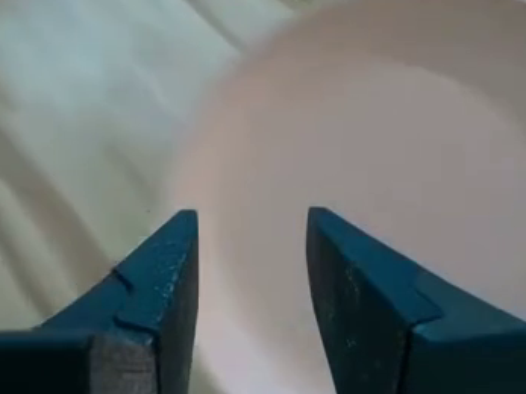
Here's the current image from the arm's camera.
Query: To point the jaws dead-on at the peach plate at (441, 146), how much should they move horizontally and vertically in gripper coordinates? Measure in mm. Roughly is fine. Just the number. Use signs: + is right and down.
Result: [97, 23]
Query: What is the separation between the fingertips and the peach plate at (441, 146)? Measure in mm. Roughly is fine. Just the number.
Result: 152
